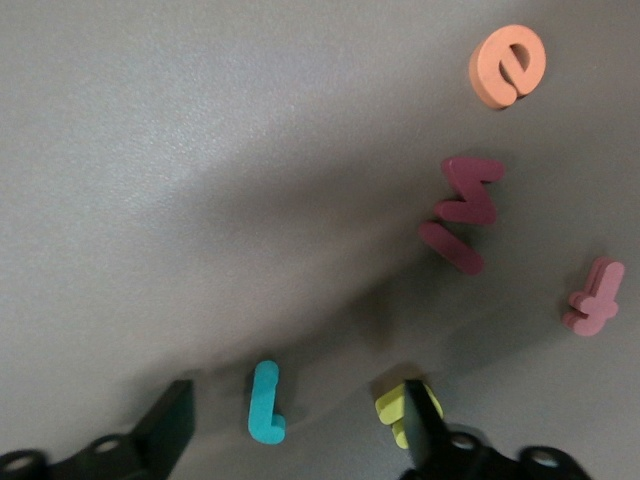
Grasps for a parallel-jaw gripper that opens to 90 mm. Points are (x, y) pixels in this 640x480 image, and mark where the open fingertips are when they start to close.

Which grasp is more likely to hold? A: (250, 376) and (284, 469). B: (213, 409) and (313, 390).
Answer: B

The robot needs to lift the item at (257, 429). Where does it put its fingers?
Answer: [[219, 407], [308, 394]]

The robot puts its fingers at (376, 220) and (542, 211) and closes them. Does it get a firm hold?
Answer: No

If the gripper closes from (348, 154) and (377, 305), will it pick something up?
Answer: No

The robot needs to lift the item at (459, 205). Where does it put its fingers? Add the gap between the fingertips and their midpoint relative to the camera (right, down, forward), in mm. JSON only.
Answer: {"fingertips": [[459, 298], [464, 125]], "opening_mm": 68, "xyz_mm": [54, -11, 151]}

